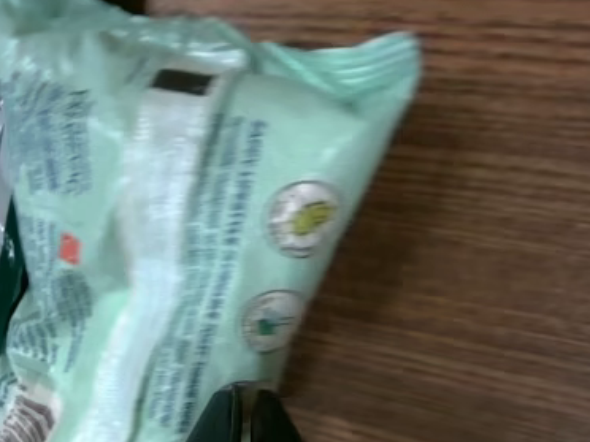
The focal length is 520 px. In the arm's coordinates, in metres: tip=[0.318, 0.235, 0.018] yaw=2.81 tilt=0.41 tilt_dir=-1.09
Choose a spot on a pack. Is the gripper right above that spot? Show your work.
Pack: pixel (199, 137)
Going straight down, the gripper lands at: (283, 353)
Offset right in the picture ~ -0.005 m
Offset up in the picture ~ 0.050 m
Picture right, in the arm's axes = (cos(yaw), sin(yaw)) = (cos(2.81), sin(2.81)) = (-0.946, 0.326)
Picture up, in the arm's axes = (-sin(yaw), cos(yaw)) = (-0.326, -0.946)
Move = offset right * picture right + offset up * picture up = -0.005 * (-0.946, 0.326) + 0.050 * (-0.326, -0.946) = (-0.012, -0.049) m
Target = tip + move = (0.318, 0.235) + (-0.012, -0.049) = (0.306, 0.186) m
Length of the move = sqrt((-0.012)**2 + (-0.049)**2) = 0.050 m
Lined up (within 0.02 m)? 0.050 >= 0.02, so no
